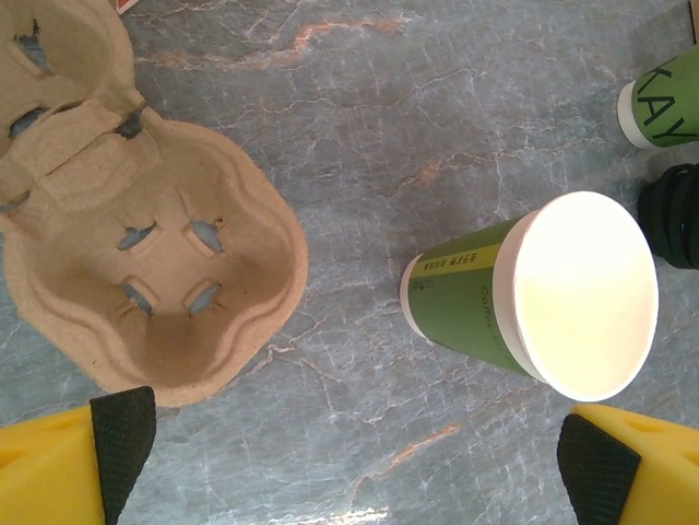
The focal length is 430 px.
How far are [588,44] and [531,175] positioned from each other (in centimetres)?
14.2

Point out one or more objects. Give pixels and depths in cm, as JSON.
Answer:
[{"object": "brown pulp cup carrier", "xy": [153, 253], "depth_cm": 21.2}]

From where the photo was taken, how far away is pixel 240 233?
209 mm

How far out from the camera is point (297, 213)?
0.247 metres

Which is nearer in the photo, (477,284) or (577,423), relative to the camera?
(577,423)

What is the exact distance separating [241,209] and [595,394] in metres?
0.172

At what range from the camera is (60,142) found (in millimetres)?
164

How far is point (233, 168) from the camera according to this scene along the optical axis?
0.635 feet

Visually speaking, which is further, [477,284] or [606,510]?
[477,284]

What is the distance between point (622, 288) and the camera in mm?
202

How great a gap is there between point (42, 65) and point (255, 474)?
0.742 ft

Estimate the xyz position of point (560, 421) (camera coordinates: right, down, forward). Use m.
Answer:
(0.161, 0.118, 0.318)

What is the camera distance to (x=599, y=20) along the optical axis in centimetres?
37.0

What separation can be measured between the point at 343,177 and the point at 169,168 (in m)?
0.102

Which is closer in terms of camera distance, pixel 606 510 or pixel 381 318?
pixel 606 510

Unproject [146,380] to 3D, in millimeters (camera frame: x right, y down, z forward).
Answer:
(-79, 46, 170)

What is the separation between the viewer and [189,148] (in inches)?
7.39

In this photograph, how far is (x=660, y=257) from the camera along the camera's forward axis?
0.380 meters
